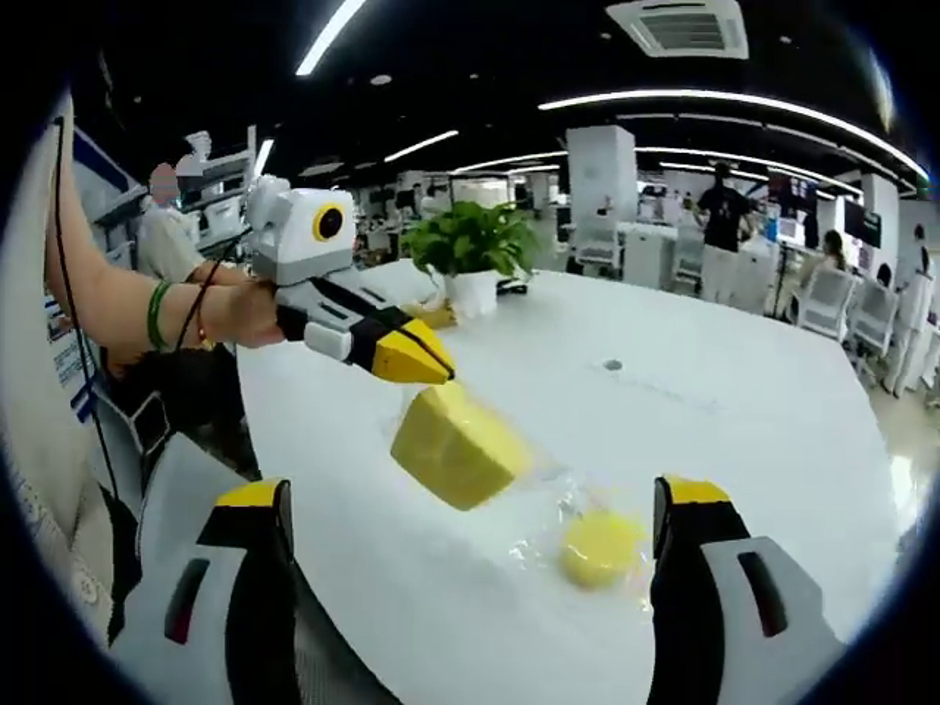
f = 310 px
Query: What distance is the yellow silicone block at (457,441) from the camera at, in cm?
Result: Estimated at 19.6 centimetres.
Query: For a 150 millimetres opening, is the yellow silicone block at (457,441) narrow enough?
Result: Yes
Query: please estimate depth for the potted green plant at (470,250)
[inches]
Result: Approximately 29.7 inches.
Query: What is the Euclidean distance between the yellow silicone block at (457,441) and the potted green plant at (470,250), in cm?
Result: My estimate is 63.7 centimetres.
